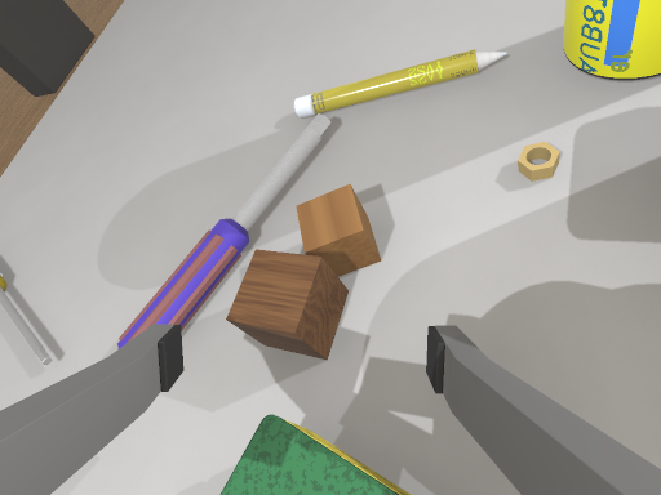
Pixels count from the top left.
### Relative to the camera, is the pen located at (x=395, y=81) nearer than the block located at (x=338, y=231)? Reply YES or NO.
NO

### Please tell me whether the nut located at (x=538, y=154) or pixel (x=475, y=342) is farther from the camera.
The more distant is the nut located at (x=538, y=154).

### What's the range from the camera to pixel (x=650, y=61)?
About 16.5 cm.

### Could you estimate how far the screwdriver located at (x=221, y=245) is from the camera?
About 19.5 cm.

### I need the actual distance from the pen located at (x=395, y=81) to the block located at (x=338, y=231), not the on-screen one.
Around 9.6 cm, point to point.

